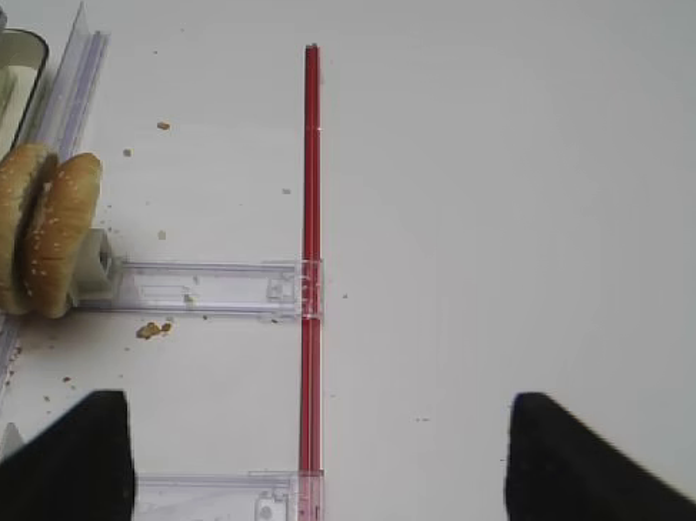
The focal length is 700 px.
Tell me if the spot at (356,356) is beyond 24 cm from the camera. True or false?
True.
